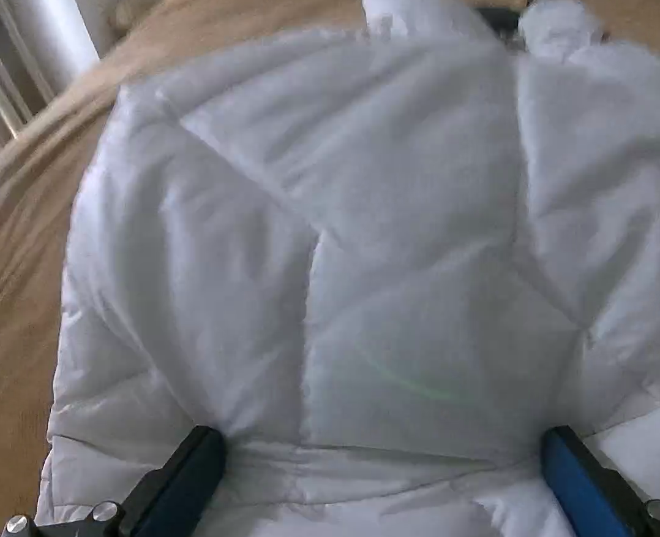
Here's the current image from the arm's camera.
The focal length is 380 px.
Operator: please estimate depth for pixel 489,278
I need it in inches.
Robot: 3.8
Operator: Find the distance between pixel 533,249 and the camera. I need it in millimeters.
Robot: 99
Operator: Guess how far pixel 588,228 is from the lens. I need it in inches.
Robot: 3.8
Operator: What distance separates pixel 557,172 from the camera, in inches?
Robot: 4.1
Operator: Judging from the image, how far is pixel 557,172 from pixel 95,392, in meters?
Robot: 0.171
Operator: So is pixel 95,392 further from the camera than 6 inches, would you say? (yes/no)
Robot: No.
